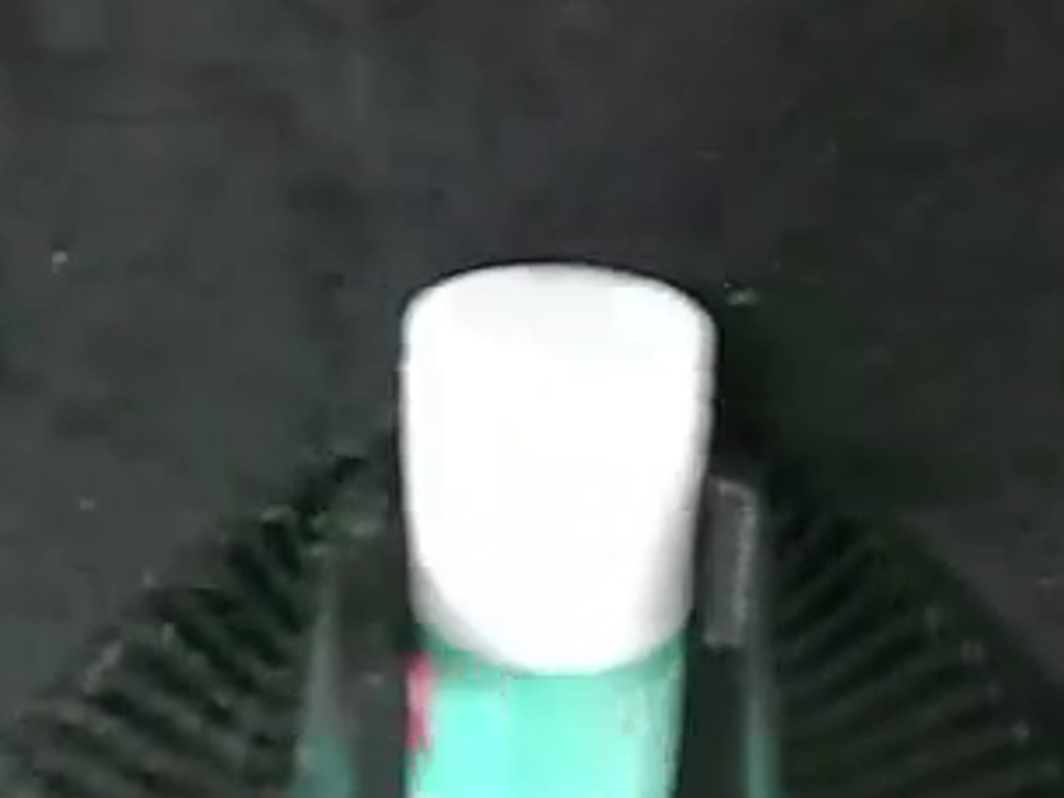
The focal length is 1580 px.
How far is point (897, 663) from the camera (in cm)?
10.3
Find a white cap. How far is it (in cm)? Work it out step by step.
Pixel: (554, 428)
Edge pixels: (558, 264), (558, 670)
Apparent size = 670 - 264 = 406 px
Real size ≈ 3.0 cm
Distance from the camera = focal length * real size / apparent size = 1580 * 3.0 / 406 = 11.7 cm
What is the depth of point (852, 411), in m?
0.12
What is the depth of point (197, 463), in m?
0.13
